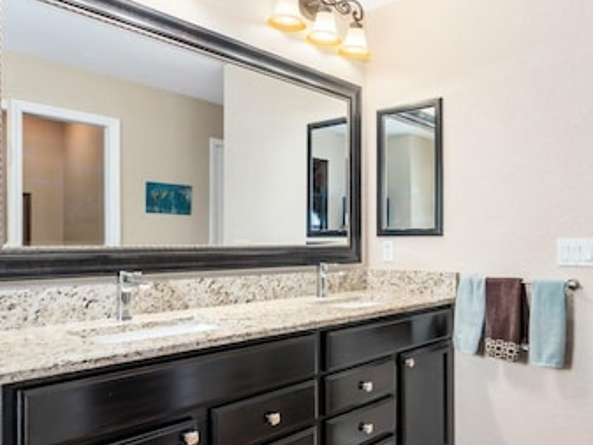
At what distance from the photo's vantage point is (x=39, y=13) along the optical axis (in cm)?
185

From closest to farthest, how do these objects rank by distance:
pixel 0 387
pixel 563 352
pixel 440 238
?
pixel 0 387 → pixel 563 352 → pixel 440 238

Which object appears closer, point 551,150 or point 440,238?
point 551,150

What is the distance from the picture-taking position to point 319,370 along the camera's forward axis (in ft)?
5.99

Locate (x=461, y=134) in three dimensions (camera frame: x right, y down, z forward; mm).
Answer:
(825, -434, 2515)

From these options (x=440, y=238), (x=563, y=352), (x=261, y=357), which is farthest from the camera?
(x=440, y=238)

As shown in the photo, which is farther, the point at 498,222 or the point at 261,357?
the point at 498,222

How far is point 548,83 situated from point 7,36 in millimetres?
2016

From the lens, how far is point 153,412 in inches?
55.4

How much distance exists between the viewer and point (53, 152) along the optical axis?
1.87 metres

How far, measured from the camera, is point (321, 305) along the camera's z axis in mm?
2261

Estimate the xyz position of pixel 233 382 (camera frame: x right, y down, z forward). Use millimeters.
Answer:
(-179, 478, 1575)

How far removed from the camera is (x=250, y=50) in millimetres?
2410

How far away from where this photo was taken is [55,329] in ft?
5.68

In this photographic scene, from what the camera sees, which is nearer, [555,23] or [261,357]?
[261,357]

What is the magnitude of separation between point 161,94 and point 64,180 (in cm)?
51

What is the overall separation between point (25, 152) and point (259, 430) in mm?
1137

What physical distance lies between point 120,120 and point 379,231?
4.67ft

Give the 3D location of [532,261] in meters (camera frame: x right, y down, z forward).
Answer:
(1.07, 0.17, 2.22)

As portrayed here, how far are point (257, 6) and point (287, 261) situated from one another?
1.16m

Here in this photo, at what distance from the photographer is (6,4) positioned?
1.78m

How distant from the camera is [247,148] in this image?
2431mm

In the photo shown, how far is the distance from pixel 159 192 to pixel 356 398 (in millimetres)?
1094
